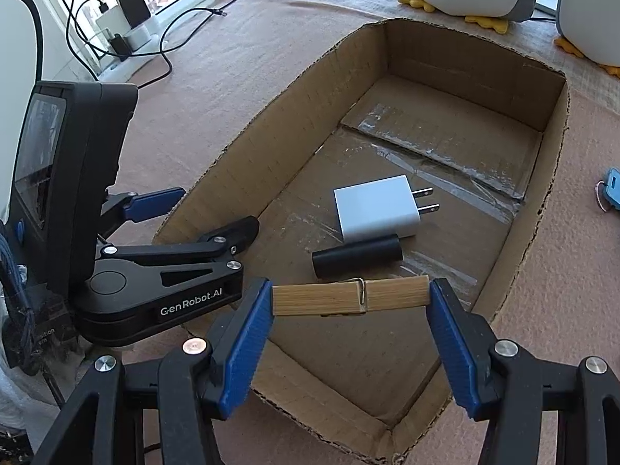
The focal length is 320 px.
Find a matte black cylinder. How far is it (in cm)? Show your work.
Pixel: (357, 254)
Endpoints: (313, 268), (401, 249)
Size in the image = √((401 - 313)² + (268 - 249)²) = 90 px
Real size ≈ 5.1 cm
Depth = focal length · real size / size in the image = 320 · 5.1 / 90 = 18.1 cm
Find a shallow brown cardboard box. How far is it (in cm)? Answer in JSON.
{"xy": [554, 151], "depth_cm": 15.8}
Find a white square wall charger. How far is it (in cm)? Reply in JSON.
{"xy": [378, 213], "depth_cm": 18.5}
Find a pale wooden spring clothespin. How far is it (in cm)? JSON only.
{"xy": [348, 296], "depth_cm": 10.9}
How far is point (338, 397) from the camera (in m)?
0.15
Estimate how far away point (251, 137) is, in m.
0.19
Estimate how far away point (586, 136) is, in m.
0.23
